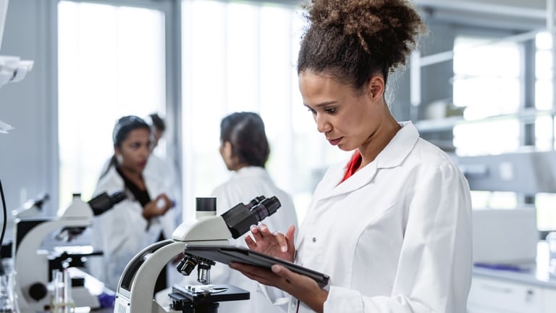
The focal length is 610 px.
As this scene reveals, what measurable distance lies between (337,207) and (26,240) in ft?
4.75

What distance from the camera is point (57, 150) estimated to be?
4184 mm

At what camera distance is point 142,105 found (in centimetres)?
454

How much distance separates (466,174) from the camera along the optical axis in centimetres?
394

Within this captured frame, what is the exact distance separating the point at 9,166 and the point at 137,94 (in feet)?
3.33

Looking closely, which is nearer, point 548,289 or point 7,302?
point 7,302

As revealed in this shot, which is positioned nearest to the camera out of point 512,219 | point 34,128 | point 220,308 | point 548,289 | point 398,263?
point 398,263

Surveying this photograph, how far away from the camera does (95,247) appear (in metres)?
3.77

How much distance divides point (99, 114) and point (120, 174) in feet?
2.09

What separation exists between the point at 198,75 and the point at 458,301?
143 inches

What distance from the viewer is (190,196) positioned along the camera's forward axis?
4.61 metres

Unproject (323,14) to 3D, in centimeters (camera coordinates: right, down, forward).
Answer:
(10, -31, 134)

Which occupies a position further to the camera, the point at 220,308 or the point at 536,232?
the point at 536,232

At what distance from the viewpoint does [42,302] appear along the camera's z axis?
2217 mm

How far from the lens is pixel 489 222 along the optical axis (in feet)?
10.9

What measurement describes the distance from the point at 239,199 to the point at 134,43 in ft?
7.78

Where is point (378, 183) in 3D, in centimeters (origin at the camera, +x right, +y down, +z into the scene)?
(21, 6, 130)

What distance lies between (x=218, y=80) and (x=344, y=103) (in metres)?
3.39

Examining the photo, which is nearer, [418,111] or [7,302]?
[7,302]

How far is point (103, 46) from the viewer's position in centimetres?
434

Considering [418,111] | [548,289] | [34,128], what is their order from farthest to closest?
[418,111] > [34,128] > [548,289]

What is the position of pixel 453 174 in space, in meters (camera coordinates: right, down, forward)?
(0.34, 0.04, 1.19)

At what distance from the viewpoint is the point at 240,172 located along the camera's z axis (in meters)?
2.60
